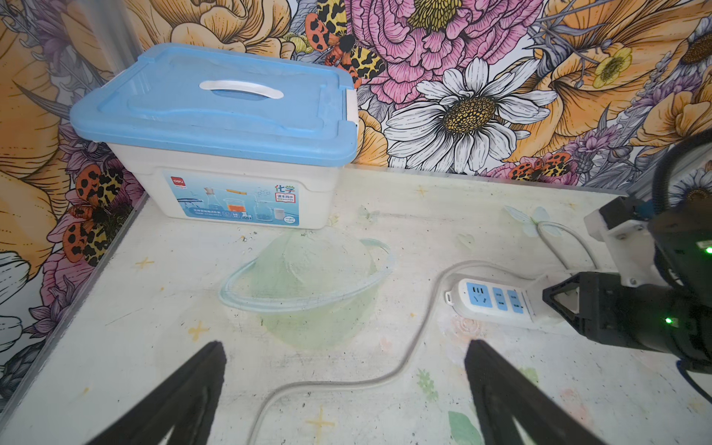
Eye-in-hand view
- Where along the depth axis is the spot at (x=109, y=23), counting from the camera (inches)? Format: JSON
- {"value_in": 15.1}
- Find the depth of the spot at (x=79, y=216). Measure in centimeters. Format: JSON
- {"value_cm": 36.8}
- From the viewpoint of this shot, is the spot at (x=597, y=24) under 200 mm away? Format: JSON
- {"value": false}
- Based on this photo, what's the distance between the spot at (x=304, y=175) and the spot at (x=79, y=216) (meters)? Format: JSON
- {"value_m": 0.343}
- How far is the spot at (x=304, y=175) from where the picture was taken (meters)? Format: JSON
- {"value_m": 0.336}
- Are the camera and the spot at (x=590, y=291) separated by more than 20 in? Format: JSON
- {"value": false}
